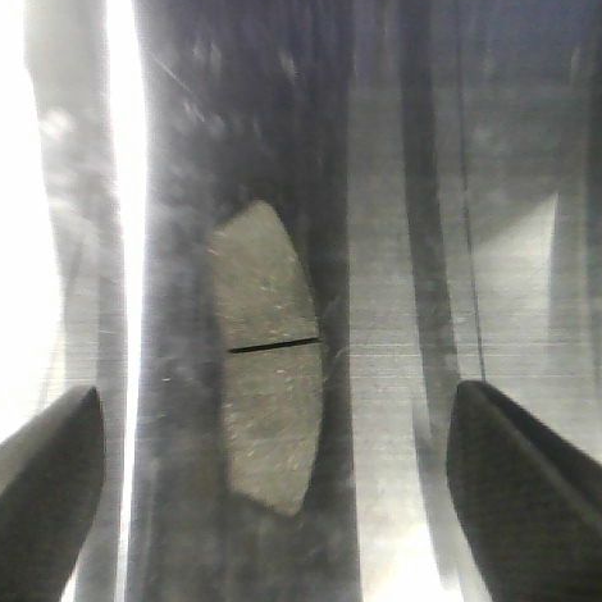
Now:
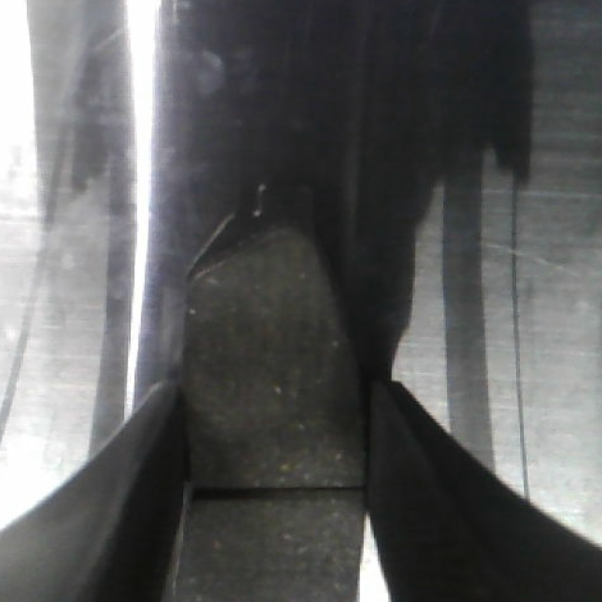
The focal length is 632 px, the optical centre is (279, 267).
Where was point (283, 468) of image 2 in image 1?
[272, 332]
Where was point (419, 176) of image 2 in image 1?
[342, 169]
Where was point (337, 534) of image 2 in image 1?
[307, 367]
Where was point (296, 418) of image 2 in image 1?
[280, 301]
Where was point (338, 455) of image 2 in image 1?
[303, 320]
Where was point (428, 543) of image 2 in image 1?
on the gripper
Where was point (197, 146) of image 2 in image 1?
[218, 158]
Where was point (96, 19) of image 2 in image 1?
[161, 93]
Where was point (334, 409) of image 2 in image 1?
[302, 294]
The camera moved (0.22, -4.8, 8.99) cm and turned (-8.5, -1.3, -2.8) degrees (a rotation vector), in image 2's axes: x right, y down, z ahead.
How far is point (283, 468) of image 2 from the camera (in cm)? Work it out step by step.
Match in image 1: (272, 332)
Lens distortion: small
Without the rotation = (272, 332) rotated by (8.5, 1.3, 2.8) degrees = (285, 238)
Shift in y = 238 - 468 = -230 px
Pixels from centre = 238 - 267 = -29 px
Depth = (focal length * move down - pixels from centre * move ahead) / shift = (632 * (-4.8) - (-29) * 8.99) / (-230) = (-3033.6 - (-260.71)) / (-230) = -2772.89 / (-230) = 12.1 cm
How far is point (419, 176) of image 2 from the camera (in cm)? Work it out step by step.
Match in image 1: (342, 169)
Lens distortion: small
Without the rotation = (342, 169) rotated by (8.5, 1.3, 2.8) degrees = (366, 73)
Shift in y = 73 - 176 = -103 px
Pixels from centre = 73 - 267 = -194 px
Depth = (focal length * move down - pixels from centre * move ahead) / shift = (632 * (-4.8) - (-194) * 8.99) / (-103) = (-3033.6 - (-1744.06)) / (-103) = -1289.54 / (-103) = 12.5 cm
